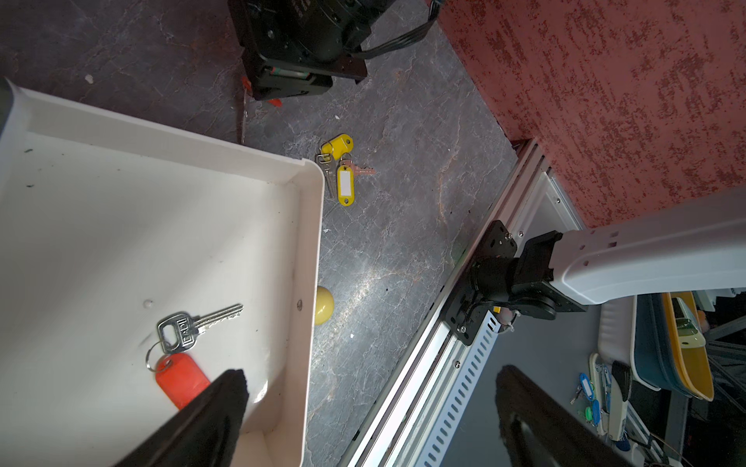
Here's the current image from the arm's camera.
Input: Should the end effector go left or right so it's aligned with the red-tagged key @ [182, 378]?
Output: Left.
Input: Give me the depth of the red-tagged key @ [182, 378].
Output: 0.181 m.
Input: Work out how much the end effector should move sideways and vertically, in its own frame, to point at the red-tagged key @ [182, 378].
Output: Left 0.130 m, down 0.078 m.
